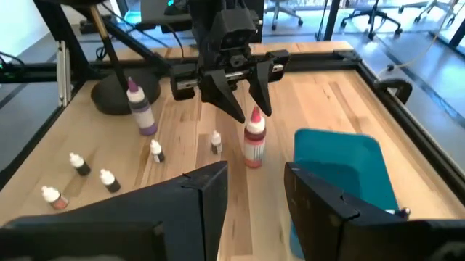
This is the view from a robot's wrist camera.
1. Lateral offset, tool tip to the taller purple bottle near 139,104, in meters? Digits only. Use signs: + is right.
-0.185
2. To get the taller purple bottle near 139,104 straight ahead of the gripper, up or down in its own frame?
down
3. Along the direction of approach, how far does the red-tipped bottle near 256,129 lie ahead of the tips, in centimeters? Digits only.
23.2
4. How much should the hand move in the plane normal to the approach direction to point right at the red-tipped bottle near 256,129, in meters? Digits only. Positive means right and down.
[0.017, 0.064]
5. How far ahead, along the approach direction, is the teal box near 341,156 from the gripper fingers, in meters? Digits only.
0.255
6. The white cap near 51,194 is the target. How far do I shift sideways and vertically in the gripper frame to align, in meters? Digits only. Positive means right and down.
[-0.277, 0.147]
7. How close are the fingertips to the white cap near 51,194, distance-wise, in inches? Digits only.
14.3
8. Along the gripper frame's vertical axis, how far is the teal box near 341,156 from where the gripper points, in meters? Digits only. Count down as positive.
0.119
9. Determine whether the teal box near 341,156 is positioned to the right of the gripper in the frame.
yes
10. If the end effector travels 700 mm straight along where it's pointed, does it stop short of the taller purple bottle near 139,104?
no
